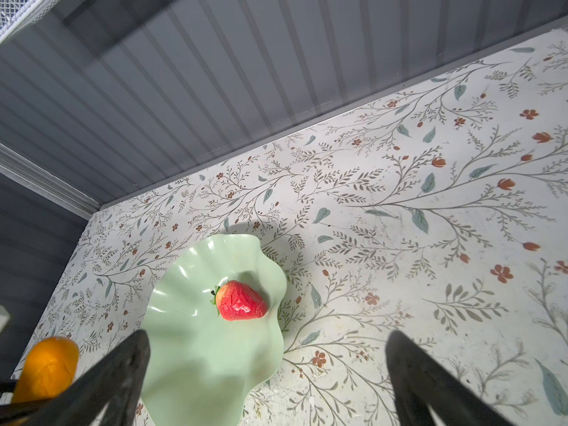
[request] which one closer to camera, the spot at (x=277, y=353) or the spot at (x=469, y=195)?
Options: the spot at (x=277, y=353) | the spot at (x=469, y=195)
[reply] the spot at (x=277, y=353)
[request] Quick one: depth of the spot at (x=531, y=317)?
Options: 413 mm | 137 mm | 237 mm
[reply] 237 mm
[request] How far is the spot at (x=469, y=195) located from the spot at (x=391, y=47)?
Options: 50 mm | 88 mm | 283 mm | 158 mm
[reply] 283 mm
